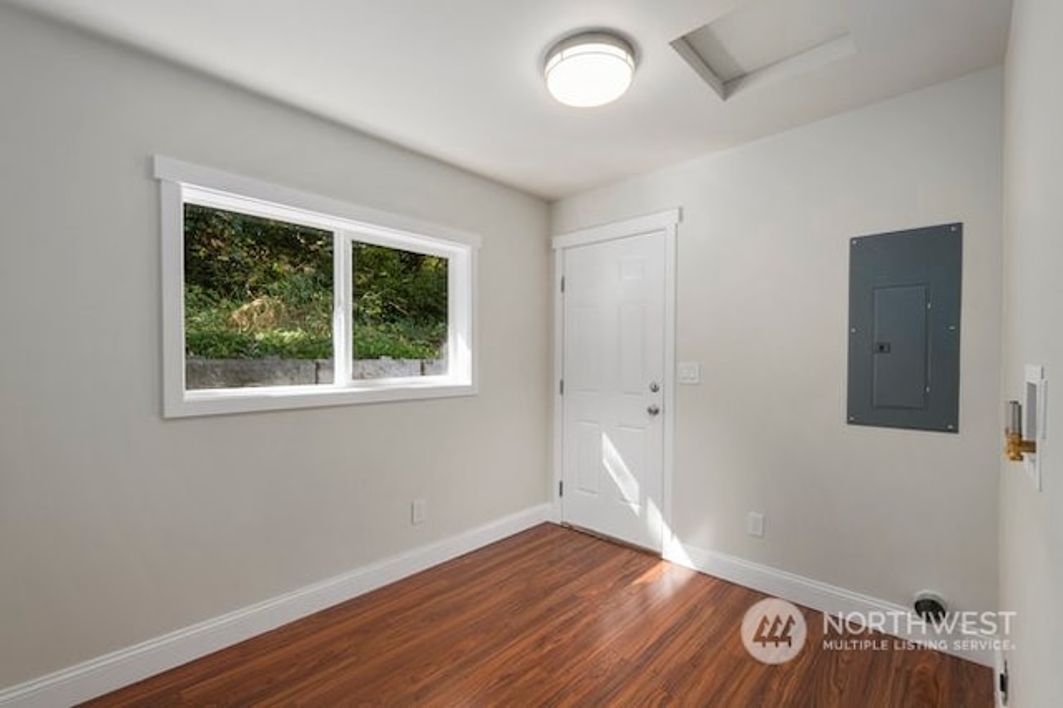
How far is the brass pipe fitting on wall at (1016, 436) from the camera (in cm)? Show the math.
Endpoints: (1017, 400), (1017, 462)
True size ≈ 11.2 cm
Apparent size = 462 − 400 = 62 px
Focal length ≈ 470 px
Distance from the camera = focal length × true size ÷ apparent size = 470 × 11.2 ÷ 62 = 84.9 cm
